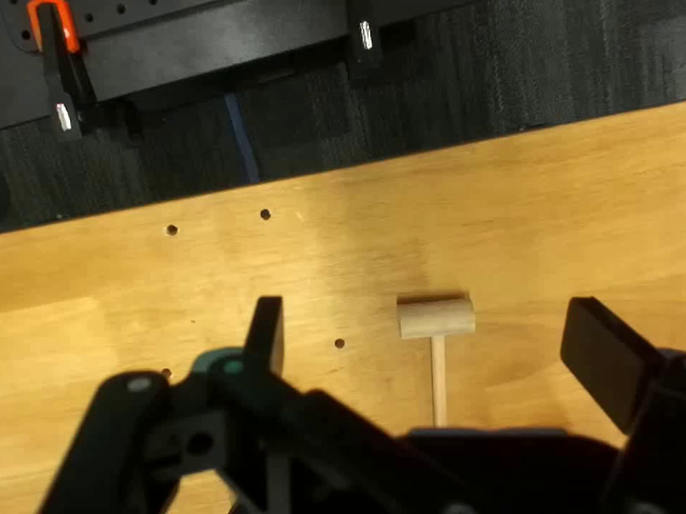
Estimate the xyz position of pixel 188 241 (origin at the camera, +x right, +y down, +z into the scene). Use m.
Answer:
(-0.132, -0.013, 0.445)

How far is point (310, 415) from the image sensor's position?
9.0cm

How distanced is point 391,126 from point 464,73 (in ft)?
0.65

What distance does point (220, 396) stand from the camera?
0.11 metres

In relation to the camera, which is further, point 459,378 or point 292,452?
point 459,378

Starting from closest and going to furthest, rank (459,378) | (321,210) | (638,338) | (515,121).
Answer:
(638,338) → (321,210) → (459,378) → (515,121)

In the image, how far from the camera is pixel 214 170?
1.25 m

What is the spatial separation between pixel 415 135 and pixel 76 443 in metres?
1.20

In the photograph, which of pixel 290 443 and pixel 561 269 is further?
pixel 561 269

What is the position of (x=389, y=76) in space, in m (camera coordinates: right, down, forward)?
(0.104, -0.410, 1.196)

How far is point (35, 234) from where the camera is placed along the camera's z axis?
1.452ft

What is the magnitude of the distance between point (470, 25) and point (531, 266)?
0.90 m

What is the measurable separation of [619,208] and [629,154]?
4.4 cm

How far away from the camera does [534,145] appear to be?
432 millimetres

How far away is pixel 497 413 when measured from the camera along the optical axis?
19.06 inches

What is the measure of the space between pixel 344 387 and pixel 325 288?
0.10 meters

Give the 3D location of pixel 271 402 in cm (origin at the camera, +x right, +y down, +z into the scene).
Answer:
(-1.3, 2.7, 9.7)

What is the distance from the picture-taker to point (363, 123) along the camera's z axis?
122.1 cm

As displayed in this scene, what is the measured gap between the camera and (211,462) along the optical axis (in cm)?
11.3

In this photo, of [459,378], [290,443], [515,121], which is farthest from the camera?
[515,121]

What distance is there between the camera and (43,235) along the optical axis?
0.44 metres

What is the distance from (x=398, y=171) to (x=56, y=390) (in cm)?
36.8

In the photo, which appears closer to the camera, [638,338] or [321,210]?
[638,338]
